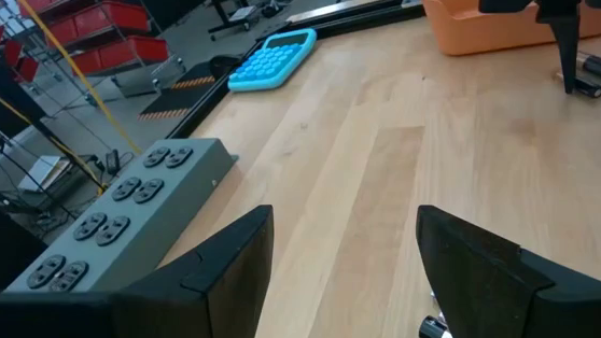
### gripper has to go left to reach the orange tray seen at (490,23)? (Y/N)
N.

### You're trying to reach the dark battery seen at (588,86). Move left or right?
Right, as far as I can tell.

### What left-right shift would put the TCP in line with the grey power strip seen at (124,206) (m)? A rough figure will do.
Probably 0.21 meters left.

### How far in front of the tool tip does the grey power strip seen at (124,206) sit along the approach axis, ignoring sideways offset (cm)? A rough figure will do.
Roughly 22 centimeters.

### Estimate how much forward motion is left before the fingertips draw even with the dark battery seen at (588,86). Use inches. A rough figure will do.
About 8 inches, forward only.

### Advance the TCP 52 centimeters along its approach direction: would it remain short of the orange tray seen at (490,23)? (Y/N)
N.

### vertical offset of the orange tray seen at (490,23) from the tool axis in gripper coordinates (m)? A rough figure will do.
Go 0.07 meters up.

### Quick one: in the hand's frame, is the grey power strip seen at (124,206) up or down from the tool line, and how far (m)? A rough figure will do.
Move the gripper 0.11 meters down.

